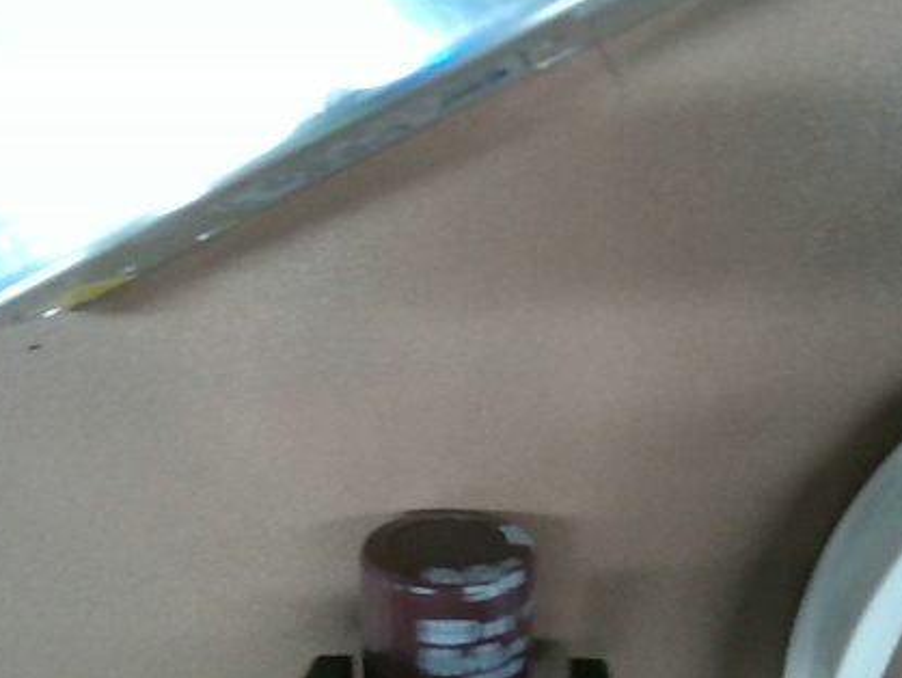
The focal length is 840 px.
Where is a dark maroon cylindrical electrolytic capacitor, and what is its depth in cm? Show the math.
Position in the image: (443, 661)
Edges: (363, 663), (531, 668)
Span in pixels = sqrt((531 - 363)^2 + (668 - 663)^2) = 168 px
True span: about 2.8 cm
Depth = focal length * true span / span in pixels = 840 * 2.8 / 168 = 14.0 cm
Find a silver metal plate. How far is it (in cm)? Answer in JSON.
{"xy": [203, 63], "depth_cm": 10.2}
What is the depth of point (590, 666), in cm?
15.5
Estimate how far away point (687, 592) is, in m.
0.16
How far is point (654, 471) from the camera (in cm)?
15.3
